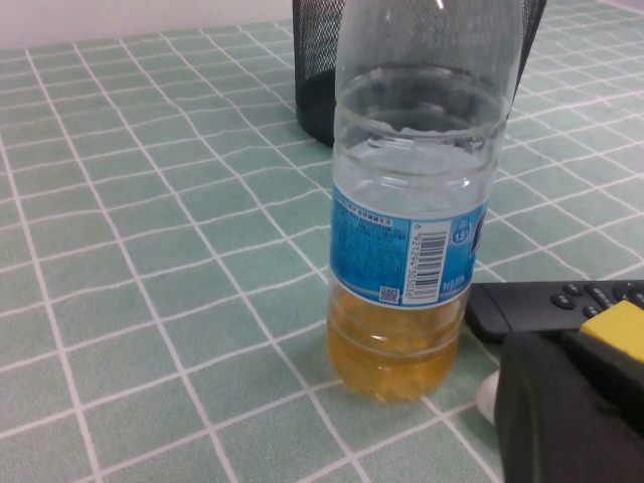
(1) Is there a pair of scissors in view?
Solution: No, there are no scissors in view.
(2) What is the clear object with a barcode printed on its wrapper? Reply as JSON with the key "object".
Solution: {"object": "plastic bottle"}
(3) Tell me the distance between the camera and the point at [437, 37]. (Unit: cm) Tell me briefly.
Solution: About 19.3 cm from the camera.
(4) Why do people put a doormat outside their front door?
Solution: It lets people wipe dirt and water off their shoes before going inside.
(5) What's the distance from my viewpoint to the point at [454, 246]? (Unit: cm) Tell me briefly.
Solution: Looks like 22.9 cm.
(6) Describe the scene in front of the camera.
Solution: A see-through plastic bottle with a blue label and some amber liquid stands on a pale green surface with a grid of light lines. A black remote control and a yellow object are to its right, with a black mesh container behind it. A dark gripper part shows at the lower right edge.
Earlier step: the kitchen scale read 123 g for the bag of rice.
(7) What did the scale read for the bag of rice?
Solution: 123 g
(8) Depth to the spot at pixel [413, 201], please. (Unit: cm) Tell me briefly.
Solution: Around 21.7 cm.
